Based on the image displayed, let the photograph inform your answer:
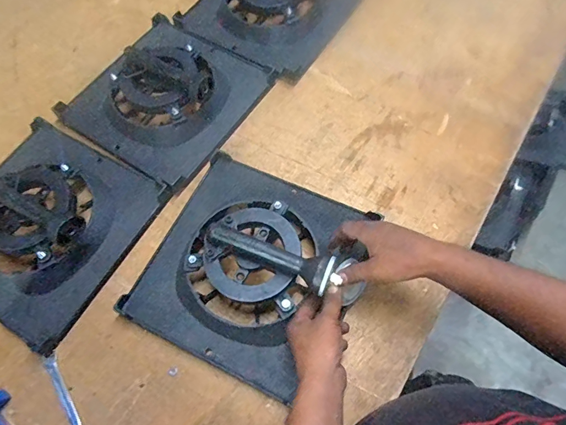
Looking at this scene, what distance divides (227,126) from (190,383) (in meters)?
0.415

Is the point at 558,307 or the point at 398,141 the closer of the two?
the point at 558,307

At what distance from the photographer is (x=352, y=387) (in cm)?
51.7

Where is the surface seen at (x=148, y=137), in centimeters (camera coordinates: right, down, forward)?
(-23.8, -13.2, 68.5)

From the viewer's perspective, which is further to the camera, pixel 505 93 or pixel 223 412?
pixel 505 93

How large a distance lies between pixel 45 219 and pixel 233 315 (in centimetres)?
29.4

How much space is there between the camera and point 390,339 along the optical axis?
1.778 feet

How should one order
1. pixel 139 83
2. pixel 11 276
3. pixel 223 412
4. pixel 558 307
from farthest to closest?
pixel 139 83
pixel 11 276
pixel 223 412
pixel 558 307

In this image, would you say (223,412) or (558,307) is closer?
(558,307)

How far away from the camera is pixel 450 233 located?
603 mm

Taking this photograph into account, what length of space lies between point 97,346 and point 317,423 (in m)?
0.350

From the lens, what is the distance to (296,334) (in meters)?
0.478

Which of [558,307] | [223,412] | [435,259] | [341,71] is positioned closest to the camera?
[558,307]

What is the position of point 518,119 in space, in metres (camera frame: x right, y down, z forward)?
(0.417, -0.165, 0.686)

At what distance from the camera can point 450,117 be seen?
2.289 ft

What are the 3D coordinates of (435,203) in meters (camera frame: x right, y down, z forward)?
(0.245, -0.015, 0.624)

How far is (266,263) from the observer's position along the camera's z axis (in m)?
0.518

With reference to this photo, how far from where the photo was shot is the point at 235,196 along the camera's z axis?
0.630 meters

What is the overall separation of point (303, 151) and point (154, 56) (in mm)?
295

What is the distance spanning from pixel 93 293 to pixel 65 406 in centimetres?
15.2

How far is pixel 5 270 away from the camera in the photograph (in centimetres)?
56.9

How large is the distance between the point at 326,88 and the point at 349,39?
123 mm

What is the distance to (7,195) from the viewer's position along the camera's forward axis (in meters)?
0.554
